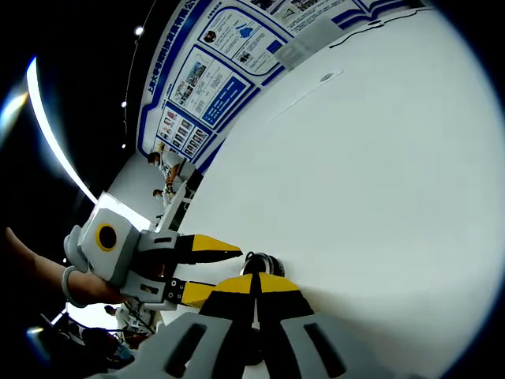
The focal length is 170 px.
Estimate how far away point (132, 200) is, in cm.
357.3
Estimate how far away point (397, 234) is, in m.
0.076
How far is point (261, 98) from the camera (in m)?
0.873
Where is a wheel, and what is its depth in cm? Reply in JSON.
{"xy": [261, 263], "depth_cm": 13.7}
